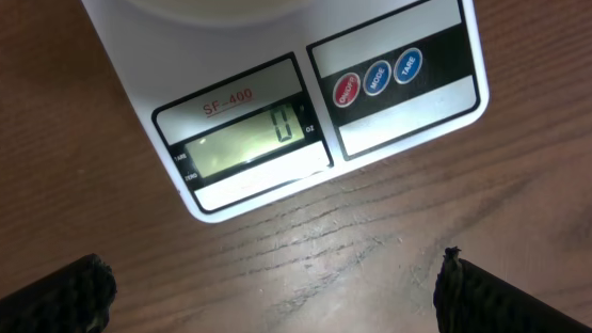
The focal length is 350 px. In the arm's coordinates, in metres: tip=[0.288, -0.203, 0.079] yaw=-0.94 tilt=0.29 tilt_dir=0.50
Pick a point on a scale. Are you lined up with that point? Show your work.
Scale: pixel (285, 93)
Going straight down, the gripper lands at: (268, 200)
Error right in the image ≈ 0.006 m
Error up in the image ≈ 0.051 m
Image right, in the arm's axes = (cos(yaw), sin(yaw)) = (cos(-0.94), sin(-0.94)) = (0.590, -0.808)
Image up, in the arm's axes = (-sin(yaw), cos(yaw)) = (0.808, 0.590)
Move = error right × image right + error up × image up = 0.006 × (0.590, -0.808) + 0.051 × (0.808, 0.590) = (0.045, 0.025) m
Target = tip + move = (0.288, -0.203) + (0.045, 0.025) = (0.333, -0.178) m
Length of the move = √(0.045² + 0.025²) = 0.051 m
Lined up (within 0.02 m)? 0.051 ≥ 0.02, so no
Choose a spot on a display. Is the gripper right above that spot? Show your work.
Display: pixel (270, 130)
Going straight down, the gripper lands at: (268, 200)
Error right in the image ≈ 0.000 m
Error up in the image ≈ 0.034 m
Image right, in the arm's axes = (cos(yaw), sin(yaw)) = (cos(-0.94), sin(-0.94)) = (0.590, -0.808)
Image up, in the arm's axes = (-sin(yaw), cos(yaw)) = (0.808, 0.590)
Move = error right × image right + error up × image up = 0.000 × (0.590, -0.808) + 0.034 × (0.808, 0.590) = (0.027, 0.020) m
Target = tip + move = (0.288, -0.203) + (0.027, 0.020) = (0.315, -0.183) m
Length of the move = √(0.027² + 0.020²) = 0.034 m
Lined up (within 0.02 m)? 0.034 ≥ 0.02, so no
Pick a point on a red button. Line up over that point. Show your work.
Red button: pixel (349, 85)
Going straight down, the gripper lands at: (268, 200)
Error right in the image ≈ 0.035 m
Error up in the image ≈ 0.055 m
Image right, in the arm's axes = (cos(yaw), sin(yaw)) = (cos(-0.94), sin(-0.94)) = (0.590, -0.808)
Image up, in the arm's axes = (-sin(yaw), cos(yaw)) = (0.808, 0.590)
Move = error right × image right + error up × image up = 0.035 × (0.590, -0.808) + 0.055 × (0.808, 0.590) = (0.065, 0.004) m
Target = tip + move = (0.288, -0.203) + (0.065, 0.004) = (0.353, -0.199) m
Length of the move = √(0.065² + 0.004²) = 0.065 m
Already lined up (within 0.02 m)? 0.065 ≥ 0.02, so no
